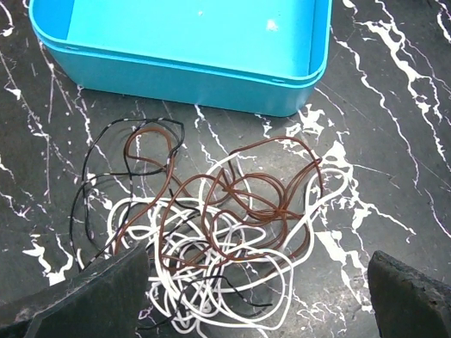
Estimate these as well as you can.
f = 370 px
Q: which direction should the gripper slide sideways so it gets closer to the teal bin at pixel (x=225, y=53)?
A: Left
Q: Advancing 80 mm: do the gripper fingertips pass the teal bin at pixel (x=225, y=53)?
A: No
